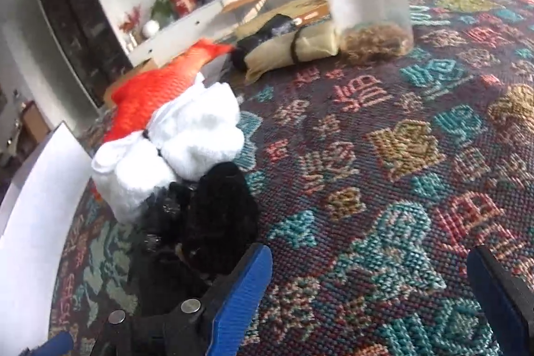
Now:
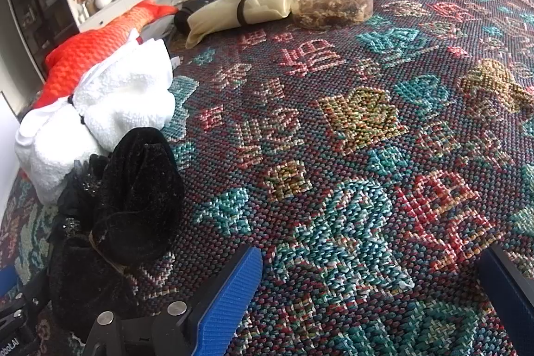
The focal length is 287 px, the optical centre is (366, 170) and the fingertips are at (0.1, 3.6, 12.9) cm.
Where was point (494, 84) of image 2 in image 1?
[522, 109]
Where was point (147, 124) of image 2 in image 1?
[222, 158]
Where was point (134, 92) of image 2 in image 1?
[205, 129]
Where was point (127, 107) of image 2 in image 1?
[200, 142]
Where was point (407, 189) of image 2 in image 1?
[443, 209]
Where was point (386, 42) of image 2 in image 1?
[426, 75]
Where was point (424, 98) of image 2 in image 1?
[459, 128]
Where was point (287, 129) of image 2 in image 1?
[344, 160]
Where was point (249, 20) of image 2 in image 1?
[302, 58]
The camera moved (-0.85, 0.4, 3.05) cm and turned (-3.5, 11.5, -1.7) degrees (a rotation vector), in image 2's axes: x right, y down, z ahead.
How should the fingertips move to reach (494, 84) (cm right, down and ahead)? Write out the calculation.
In image 1: (522, 109)
Lens distortion: too large to triangulate
Estimated depth ≈ 17.6 cm
Right of the camera ≈ 8.7 cm
Down from the camera ≈ -5.9 cm
From the fingertips = (right, down, depth) − fingertips = (8.7, -5.9, 17.6) − (0.1, 3.6, 12.9) = (8.6, -9.5, 4.7) cm
Between the fingers? no
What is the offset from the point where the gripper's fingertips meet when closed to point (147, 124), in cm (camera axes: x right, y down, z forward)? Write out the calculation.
In image 1: (222, 158)
Lens distortion: too large to triangulate
Estimated depth ≈ 14.5 cm
Right of the camera ≈ -14.2 cm
Down from the camera ≈ -3.0 cm
From the fingertips = (right, down, depth) − fingertips = (-14.2, -3.0, 14.5) − (0.1, 3.6, 12.9) = (-14.3, -6.6, 1.6) cm
Between the fingers? no
